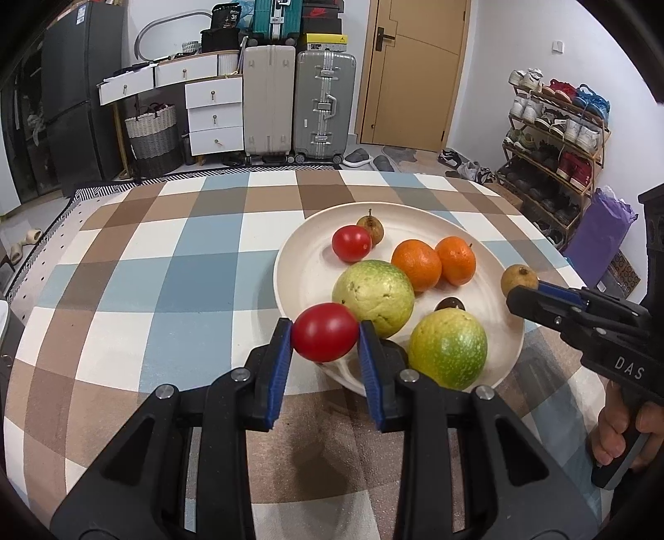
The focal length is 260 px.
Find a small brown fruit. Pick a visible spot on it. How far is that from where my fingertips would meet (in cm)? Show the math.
Where the fingertips would meet: at (324, 326), depth ≈ 13.1 cm
Small brown fruit: at (372, 227), depth ≈ 21.9 cm
Forward = object depth - fingertip depth = 21.9 - 13.1 = 8.8 cm
Right of the fingertips ≈ 4.1 cm
Down from the fingertips ≈ -6.4 cm
Total distance = √(forward² + right² + down²) = √(8.8² + 4.1² + (-6.4)²) = 11.6 cm
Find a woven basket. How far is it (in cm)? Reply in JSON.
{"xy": [152, 137], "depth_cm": 115.6}
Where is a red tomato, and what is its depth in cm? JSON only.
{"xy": [351, 243], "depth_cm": 19.9}
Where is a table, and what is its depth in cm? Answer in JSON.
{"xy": [166, 270], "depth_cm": 19.3}
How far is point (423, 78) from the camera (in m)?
1.652
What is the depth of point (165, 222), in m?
0.244
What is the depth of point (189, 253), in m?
0.211
